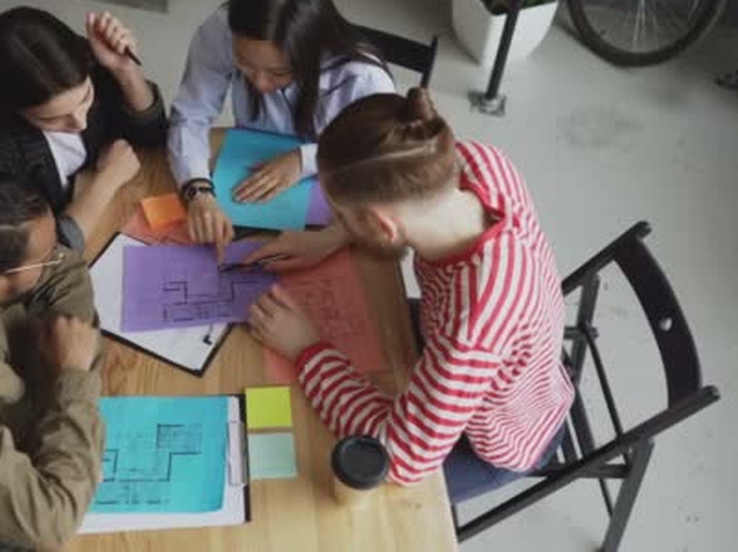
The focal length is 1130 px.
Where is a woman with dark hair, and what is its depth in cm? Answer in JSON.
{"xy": [267, 85], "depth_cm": 210.6}
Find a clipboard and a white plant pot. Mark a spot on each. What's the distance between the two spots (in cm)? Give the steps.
Clipboard: pixel (208, 519), depth ≈ 162.4 cm
White plant pot: pixel (492, 24), depth ≈ 345.3 cm
Gap across the image ≈ 128.9 cm
Depth gap = 345.3 - 162.4 = 182.9 cm
Straight-line distance = √(gap across the image² + depth gap²) = √(128.9² + 182.9²) = 223.8 cm
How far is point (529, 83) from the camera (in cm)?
357.1
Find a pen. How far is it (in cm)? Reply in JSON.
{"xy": [249, 265], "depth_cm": 196.9}
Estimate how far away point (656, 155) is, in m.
3.34
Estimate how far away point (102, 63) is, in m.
2.21
